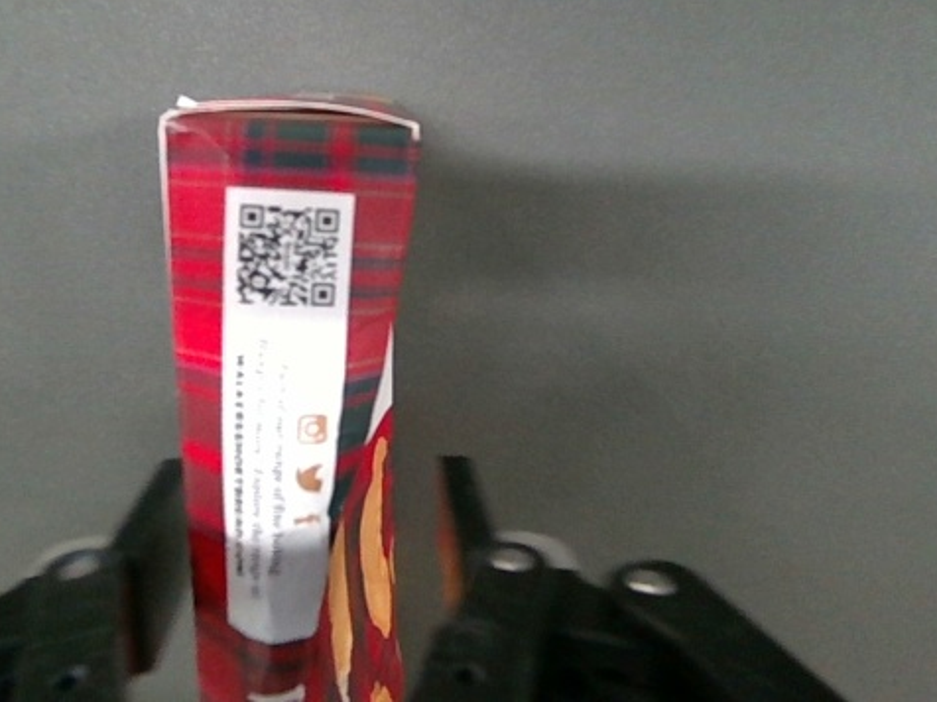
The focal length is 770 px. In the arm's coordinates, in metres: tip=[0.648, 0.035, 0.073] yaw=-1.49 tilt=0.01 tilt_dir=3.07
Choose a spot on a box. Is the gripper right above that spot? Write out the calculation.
Box: pixel (288, 191)
Going straight down, the gripper lands at: (309, 484)
Error right in the picture ~ 0.000 m
Error up in the picture ~ 0.066 m
Picture right, in the arm's axes = (cos(yaw), sin(yaw)) = (cos(-1.49), sin(-1.49)) = (0.081, -0.997)
Picture up, in the arm's axes = (-sin(yaw), cos(yaw)) = (0.997, 0.081)
Move = error right * picture right + error up * picture up = 0.000 * (0.081, -0.997) + 0.066 * (0.997, 0.081) = (0.066, 0.005) m
Goal = tip + move = (0.648, 0.035) + (0.066, 0.005) = (0.714, 0.040) m
Distance to move = sqrt(0.066**2 + 0.005**2) = 0.066 m
Lined up (within 0.02 m)? 0.066 >= 0.02, so no
